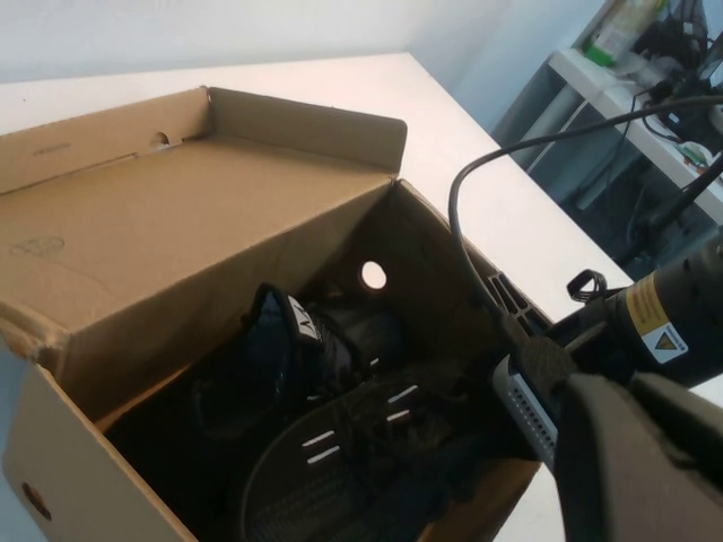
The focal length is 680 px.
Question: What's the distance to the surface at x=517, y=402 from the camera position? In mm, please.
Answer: 298 millimetres

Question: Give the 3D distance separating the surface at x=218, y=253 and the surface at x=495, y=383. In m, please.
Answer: 0.189 metres

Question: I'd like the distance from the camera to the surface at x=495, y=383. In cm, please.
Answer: 30.8 centimetres

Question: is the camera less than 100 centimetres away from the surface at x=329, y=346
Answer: yes

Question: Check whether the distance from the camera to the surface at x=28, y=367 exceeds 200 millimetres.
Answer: yes

